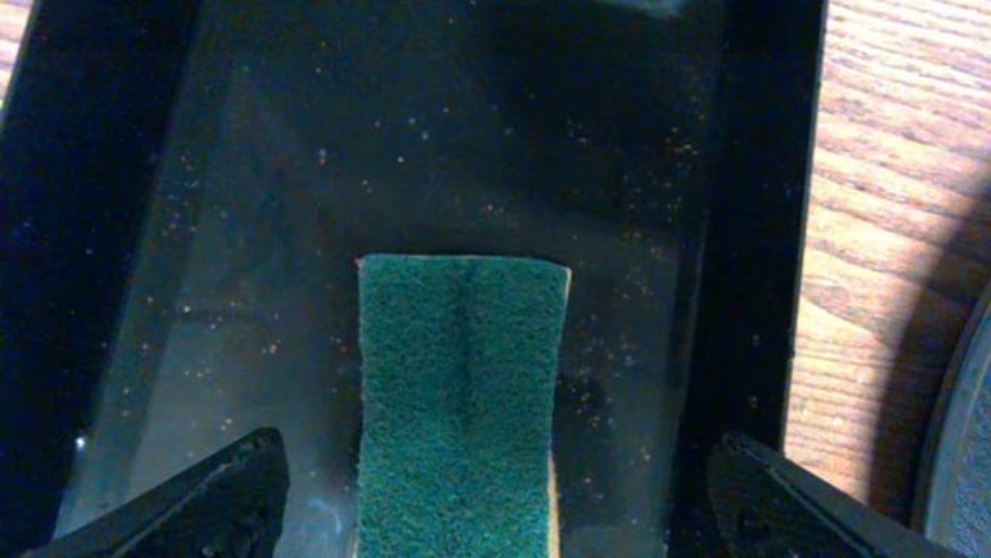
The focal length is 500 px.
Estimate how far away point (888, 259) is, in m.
0.160
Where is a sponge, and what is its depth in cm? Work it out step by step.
Location: (462, 315)
Opposite edges: (365, 406), (552, 407)
Apparent size = √((552 - 365)² + (407 - 406)²) = 187 px
True size ≈ 5.3 cm
Depth = focal length · true size / apparent size = 500 · 5.3 / 187 = 14.2 cm
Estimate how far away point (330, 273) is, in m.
0.151
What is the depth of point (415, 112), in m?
0.158
